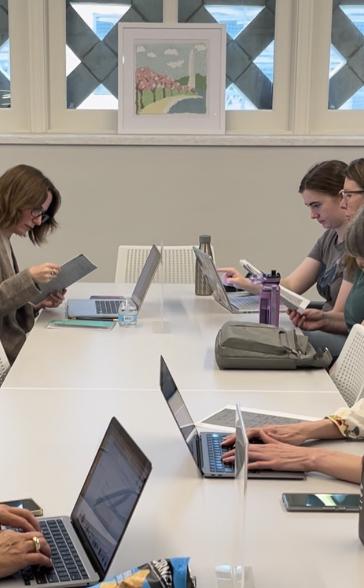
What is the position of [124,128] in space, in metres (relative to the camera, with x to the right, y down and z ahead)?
(-0.33, -0.94, 5.66)

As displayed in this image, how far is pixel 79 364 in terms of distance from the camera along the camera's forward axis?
329cm

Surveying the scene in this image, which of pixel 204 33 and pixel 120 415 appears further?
pixel 204 33

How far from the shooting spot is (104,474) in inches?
71.9

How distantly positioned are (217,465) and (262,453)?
109 mm

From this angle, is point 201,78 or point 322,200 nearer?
point 322,200

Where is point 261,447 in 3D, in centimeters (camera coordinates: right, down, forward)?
(18, 36, 230)

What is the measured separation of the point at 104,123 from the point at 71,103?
0.76 feet

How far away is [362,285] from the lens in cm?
380

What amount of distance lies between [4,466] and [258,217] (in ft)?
12.0

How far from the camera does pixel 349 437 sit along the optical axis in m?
2.48

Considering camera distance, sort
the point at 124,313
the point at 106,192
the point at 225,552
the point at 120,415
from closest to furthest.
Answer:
the point at 225,552 < the point at 120,415 < the point at 124,313 < the point at 106,192

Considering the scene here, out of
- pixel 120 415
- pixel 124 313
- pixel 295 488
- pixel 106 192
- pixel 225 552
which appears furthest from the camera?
pixel 106 192

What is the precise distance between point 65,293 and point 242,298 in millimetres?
796

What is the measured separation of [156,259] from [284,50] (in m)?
2.18

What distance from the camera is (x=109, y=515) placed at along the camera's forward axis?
174 cm

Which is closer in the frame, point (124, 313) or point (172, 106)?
point (124, 313)

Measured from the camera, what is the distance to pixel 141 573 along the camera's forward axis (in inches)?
60.2

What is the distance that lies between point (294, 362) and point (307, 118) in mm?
2824

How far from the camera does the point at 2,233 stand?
13.4 ft

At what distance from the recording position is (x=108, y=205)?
564cm

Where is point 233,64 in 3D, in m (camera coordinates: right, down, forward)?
(0.29, -1.32, 5.81)

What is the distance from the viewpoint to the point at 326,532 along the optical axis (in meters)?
1.93
